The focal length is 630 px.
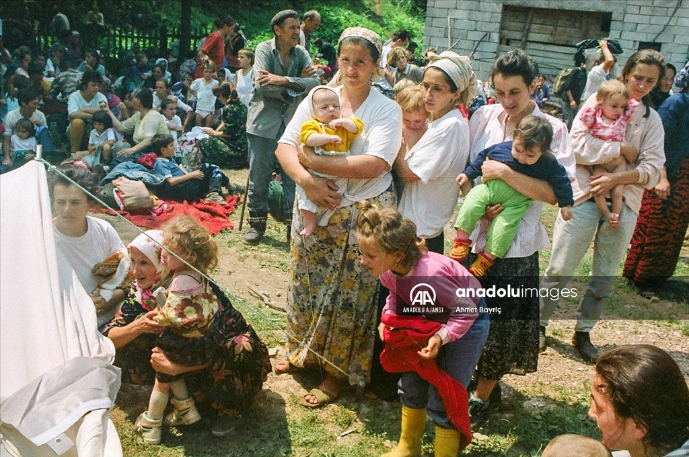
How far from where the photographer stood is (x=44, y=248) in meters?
1.90

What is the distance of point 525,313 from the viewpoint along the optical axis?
2.87 metres

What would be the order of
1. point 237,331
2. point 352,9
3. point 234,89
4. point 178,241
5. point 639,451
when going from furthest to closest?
point 352,9 > point 234,89 > point 237,331 > point 178,241 > point 639,451

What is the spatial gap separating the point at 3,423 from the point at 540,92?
40.4ft

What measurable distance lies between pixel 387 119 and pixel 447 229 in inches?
105

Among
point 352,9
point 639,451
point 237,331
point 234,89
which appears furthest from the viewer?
point 352,9

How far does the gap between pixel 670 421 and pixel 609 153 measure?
1936mm

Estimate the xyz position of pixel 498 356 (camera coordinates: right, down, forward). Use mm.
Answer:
(699, 581, 2871)

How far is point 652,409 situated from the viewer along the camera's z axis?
174cm

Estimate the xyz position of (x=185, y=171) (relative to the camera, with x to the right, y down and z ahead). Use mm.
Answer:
(-542, -193, 2154)

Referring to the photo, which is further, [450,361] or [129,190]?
[450,361]

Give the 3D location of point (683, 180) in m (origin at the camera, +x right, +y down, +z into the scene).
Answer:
(2.51, -0.35, 4.68)

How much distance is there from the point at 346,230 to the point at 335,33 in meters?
8.91

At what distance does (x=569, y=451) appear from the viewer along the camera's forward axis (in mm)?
1720

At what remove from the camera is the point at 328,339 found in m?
2.96

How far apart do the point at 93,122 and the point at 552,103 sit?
11.8 metres

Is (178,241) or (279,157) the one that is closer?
(178,241)

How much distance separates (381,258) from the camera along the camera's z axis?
2357mm

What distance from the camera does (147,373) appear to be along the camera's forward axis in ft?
7.82

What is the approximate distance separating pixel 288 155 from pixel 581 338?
2.17m

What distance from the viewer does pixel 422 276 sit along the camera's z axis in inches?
93.6

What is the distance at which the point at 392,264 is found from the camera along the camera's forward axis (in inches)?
93.3

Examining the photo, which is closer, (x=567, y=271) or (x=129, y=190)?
(x=129, y=190)
